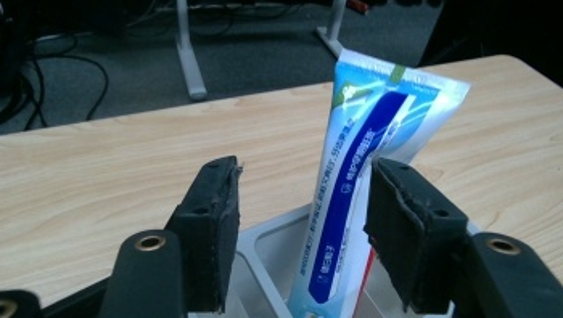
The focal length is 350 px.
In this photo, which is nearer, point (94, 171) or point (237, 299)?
point (237, 299)

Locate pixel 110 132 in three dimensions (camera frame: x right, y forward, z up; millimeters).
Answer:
(-176, 353, 27)

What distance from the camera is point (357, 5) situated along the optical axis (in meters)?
2.151

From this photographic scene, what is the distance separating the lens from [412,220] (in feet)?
0.253

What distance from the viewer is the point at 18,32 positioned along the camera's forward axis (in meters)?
1.341

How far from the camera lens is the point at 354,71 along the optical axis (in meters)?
0.159

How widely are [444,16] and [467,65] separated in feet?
3.290

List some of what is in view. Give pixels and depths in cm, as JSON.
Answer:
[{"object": "toothpaste tube", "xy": [356, 190], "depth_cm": 15.3}]

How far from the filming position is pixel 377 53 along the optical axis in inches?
72.81

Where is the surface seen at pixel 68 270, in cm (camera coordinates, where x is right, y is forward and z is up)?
(-16.0, 25.4, -8.4)

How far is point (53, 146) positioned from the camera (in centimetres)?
33.1

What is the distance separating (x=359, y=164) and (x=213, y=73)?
1.457 meters

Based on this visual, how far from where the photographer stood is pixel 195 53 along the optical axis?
1602mm

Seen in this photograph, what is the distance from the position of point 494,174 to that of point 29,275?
17.34 inches

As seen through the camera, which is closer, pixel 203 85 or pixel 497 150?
pixel 497 150

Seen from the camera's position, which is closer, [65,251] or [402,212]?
[402,212]

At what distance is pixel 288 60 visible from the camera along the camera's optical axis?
166.5 centimetres

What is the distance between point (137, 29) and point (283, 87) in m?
0.799
